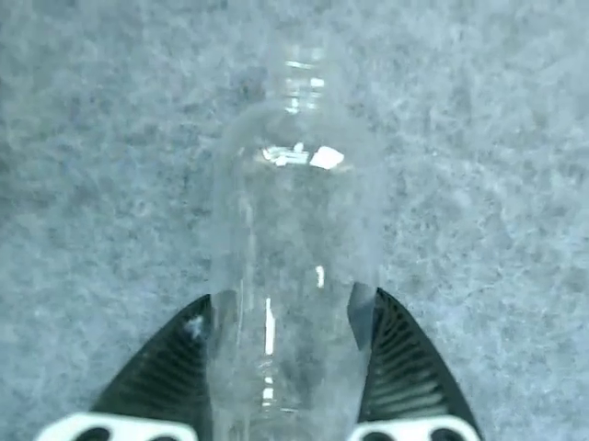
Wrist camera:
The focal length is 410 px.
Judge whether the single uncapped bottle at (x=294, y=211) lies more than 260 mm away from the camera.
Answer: No
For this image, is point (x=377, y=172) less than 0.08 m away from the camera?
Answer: No
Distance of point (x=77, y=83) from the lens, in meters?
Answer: 0.113
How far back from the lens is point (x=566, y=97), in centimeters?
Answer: 12.0
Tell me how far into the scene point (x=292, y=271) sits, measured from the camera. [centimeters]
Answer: 11.7
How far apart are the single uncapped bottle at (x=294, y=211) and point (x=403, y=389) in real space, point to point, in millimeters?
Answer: 53
